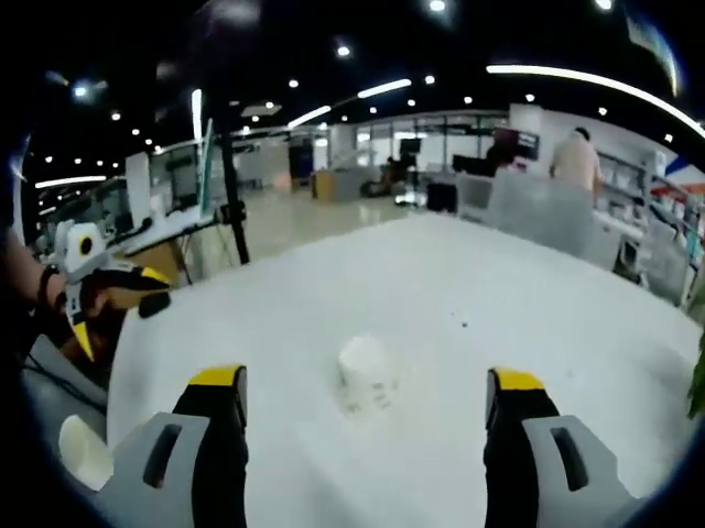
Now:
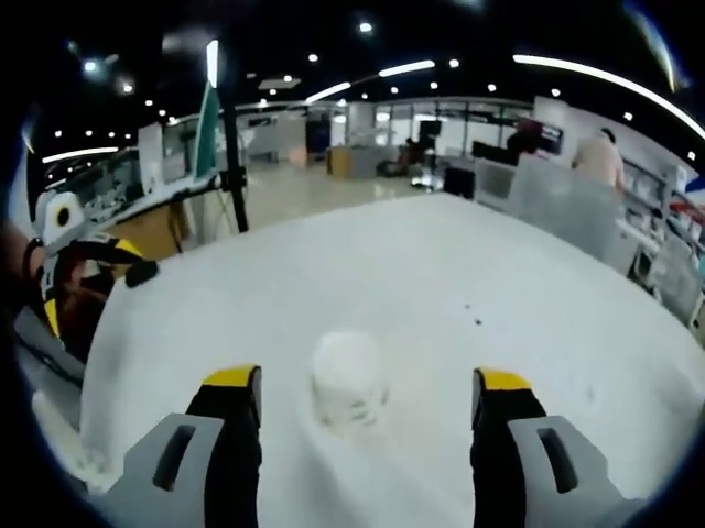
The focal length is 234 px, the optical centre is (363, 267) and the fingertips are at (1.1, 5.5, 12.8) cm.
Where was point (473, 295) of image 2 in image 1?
[459, 303]
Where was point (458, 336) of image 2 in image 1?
[449, 338]
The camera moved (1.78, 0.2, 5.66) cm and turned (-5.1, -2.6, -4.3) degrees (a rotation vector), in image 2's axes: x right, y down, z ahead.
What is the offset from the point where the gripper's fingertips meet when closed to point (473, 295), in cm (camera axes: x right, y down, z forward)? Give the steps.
Match in image 1: (459, 303)
Lens distortion: small
With the camera's turn undone = (459, 303) rotated by (5.1, 2.6, 4.3) degrees = (468, 290)
Parallax in x = 468 - 473 = -5 px, too small to triangulate
Depth by eye: about 33.0 cm
Right of the camera: about 16.8 cm
Down from the camera: about 4.3 cm
Offset = (right, down, depth) - fingertips = (16.8, 4.3, 33.0) - (1.1, 5.5, 12.8) = (15.7, -1.2, 20.2) cm
Between the fingers? no
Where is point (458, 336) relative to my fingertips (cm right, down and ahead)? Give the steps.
Match in image 1: (449, 338)
Lens distortion: too large to triangulate
Depth by eye: about 26.1 cm
Right of the camera: about 11.7 cm
Down from the camera: about 8.4 cm
Offset = (right, down, depth) - fingertips = (11.7, 8.4, 26.1) - (1.1, 5.5, 12.8) = (10.6, 2.9, 13.3) cm
Between the fingers? no
